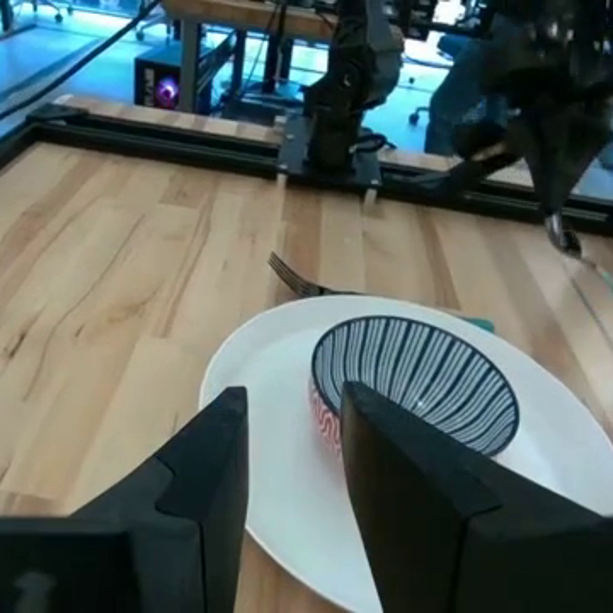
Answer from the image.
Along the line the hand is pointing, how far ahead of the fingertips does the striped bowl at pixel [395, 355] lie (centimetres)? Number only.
24.2
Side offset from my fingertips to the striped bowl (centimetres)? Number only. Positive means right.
+9.3
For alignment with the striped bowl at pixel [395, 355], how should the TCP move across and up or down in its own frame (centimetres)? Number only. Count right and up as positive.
[+9.3, -9.7]
